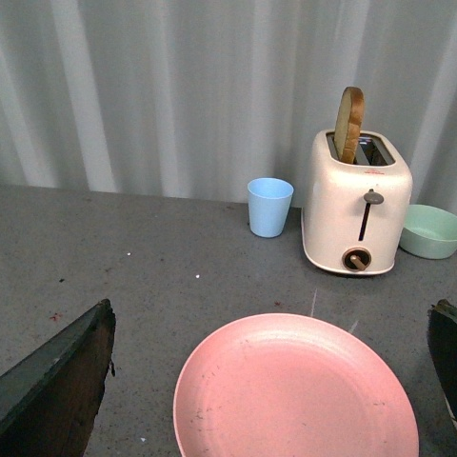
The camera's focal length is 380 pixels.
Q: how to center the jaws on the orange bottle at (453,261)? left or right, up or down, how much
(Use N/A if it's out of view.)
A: N/A
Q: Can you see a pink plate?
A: yes
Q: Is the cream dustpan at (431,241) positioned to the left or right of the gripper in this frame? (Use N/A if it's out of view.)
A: N/A
